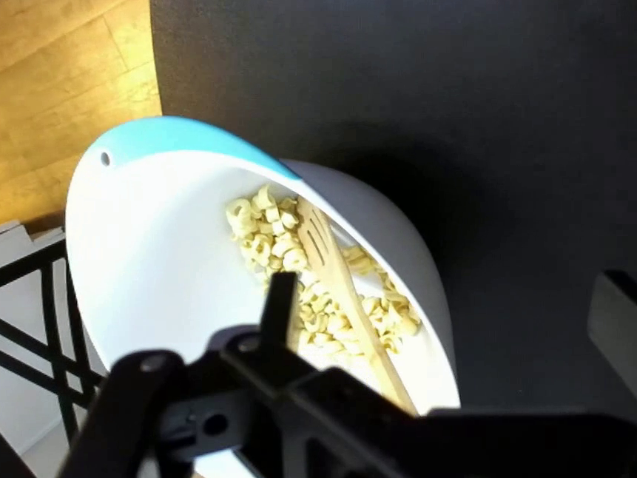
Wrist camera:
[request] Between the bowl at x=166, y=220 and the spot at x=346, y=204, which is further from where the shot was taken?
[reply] That would be the bowl at x=166, y=220.
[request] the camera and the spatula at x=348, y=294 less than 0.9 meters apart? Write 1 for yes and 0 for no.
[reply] 1
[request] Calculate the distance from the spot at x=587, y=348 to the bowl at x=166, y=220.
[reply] About 35 centimeters.
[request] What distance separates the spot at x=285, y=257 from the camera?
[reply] Estimated at 49 centimeters.
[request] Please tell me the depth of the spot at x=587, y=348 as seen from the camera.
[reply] Roughly 42 centimeters from the viewpoint.
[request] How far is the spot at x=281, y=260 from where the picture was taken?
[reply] Around 51 centimeters.
